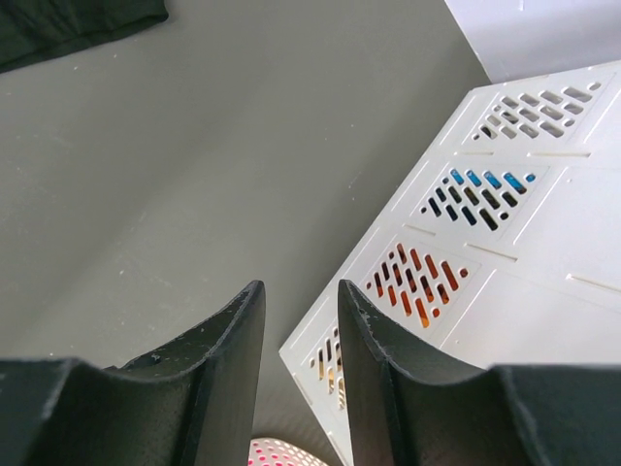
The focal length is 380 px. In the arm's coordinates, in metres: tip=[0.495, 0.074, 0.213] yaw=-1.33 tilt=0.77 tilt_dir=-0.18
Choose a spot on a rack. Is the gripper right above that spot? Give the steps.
Rack: pixel (505, 243)
Going straight down, the gripper lands at: (218, 221)
Gap right in the image ≈ 0.157 m
Gap up in the image ≈ 0.001 m
Image right, in the arm's axes = (cos(yaw), sin(yaw)) = (cos(-1.33), sin(-1.33)) = (0.238, -0.971)
Image up, in the arm's axes = (-sin(yaw), cos(yaw)) = (0.971, 0.238)
Move = gap right * image right + gap up * image up = 0.157 * (0.238, -0.971) + 0.001 * (0.971, 0.238) = (0.038, -0.152) m
Target = tip + move = (0.495, 0.074) + (0.038, -0.152) = (0.533, -0.078) m
Length of the move = sqrt(0.038^2 + (-0.152)^2) = 0.157 m
Lined up (within 0.02 m)? 0.157 >= 0.02, so no
